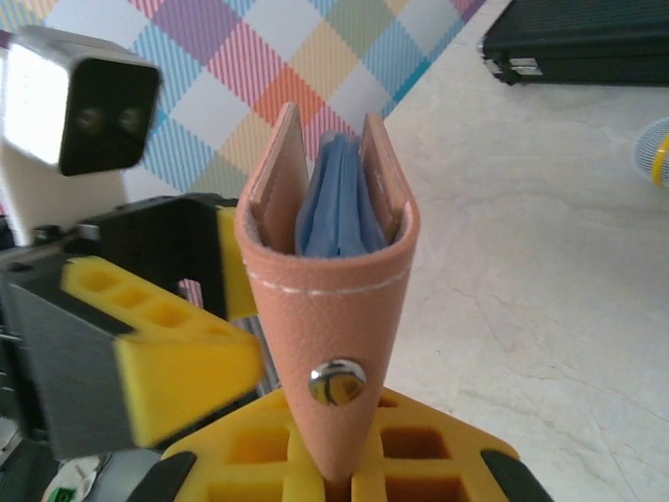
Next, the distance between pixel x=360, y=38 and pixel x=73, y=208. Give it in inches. 23.7 in or so.
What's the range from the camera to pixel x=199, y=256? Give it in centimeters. Pixel x=199, y=256 sits about 20.4 cm away.
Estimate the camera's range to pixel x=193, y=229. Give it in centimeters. It's roughly 20.0 cm from the lens.
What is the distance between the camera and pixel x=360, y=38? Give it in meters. The depth is 0.652 m.
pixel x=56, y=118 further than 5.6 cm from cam Yes
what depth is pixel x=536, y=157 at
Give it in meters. Pixel x=536, y=157 sits about 0.411 m away.
